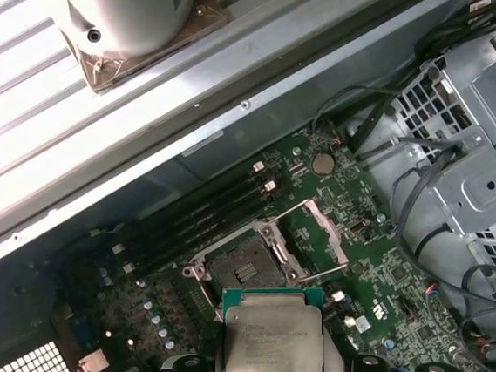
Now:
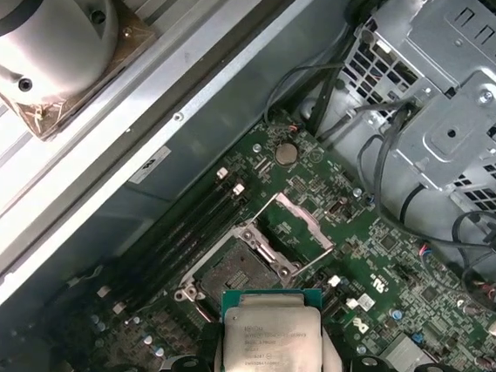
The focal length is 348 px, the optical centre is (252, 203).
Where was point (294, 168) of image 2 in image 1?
[327, 179]
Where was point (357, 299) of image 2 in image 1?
[355, 319]
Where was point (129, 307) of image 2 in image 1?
[138, 269]
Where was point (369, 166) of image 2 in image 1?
[400, 196]
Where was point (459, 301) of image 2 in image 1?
[452, 347]
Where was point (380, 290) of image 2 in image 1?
[379, 317]
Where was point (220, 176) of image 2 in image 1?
[256, 169]
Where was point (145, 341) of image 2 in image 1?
[144, 305]
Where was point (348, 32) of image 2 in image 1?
[411, 64]
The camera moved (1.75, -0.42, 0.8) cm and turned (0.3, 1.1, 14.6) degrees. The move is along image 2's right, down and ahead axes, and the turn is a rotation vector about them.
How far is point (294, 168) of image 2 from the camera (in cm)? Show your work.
In image 1: (327, 179)
Lens distortion: small
Without the rotation = (327, 179) rotated by (-0.3, -1.1, -14.6) degrees = (312, 164)
Disparity in x = 312 - 294 = 18 px
Pixels from centre = 312 - 252 = 60 px
Depth = (focal length × move right - pixels from centre × move ahead) / disparity = (348 × 1.75 - 60 × 0.8) / 18 = (609 - 48) / 18 = 561 / 18 = 31.2 cm
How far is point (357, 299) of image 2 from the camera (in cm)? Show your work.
In image 1: (355, 319)
Lens distortion: small
Without the rotation = (355, 319) rotated by (-0.3, -1.1, -14.6) degrees = (374, 292)
Disparity in x = 374 - 357 = 17 px
Pixels from centre = 374 - 252 = 122 px
Depth = (focal length × move right - pixels from centre × move ahead) / disparity = (348 × 1.75 - 122 × 0.8) / 17 = (609 - 97.6) / 17 = 511.4 / 17 = 30.1 cm
